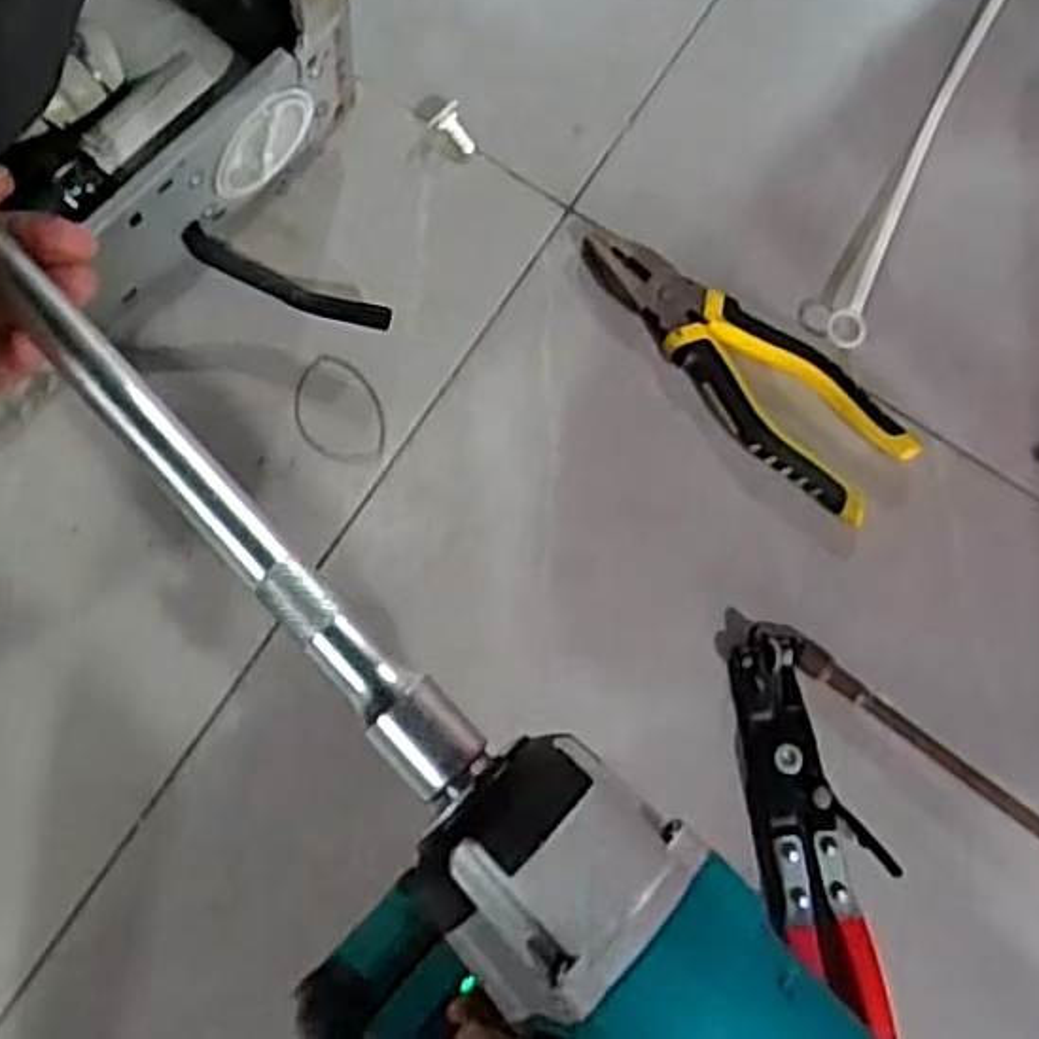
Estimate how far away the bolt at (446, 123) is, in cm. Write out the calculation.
Edge pixels: (424, 99), (476, 151)
True span across the view ≈ 3.9 cm
Apparent span = √((476 − 424)² + (151 − 99)²) = 74 px
Focal length ≈ 1150 px
Depth = focal length × true span ÷ apparent span = 1150 × 3.9 ÷ 74 = 60.6 cm
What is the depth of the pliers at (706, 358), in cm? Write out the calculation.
Edge pixels: (591, 230), (900, 461)
True span across the view ≈ 19.4 cm
Apparent span = √((900 − 591)² + (461 − 230)²) = 386 px
Depth = focal length × true span ÷ apparent span = 1150 × 19.4 ÷ 386 = 57.8 cm
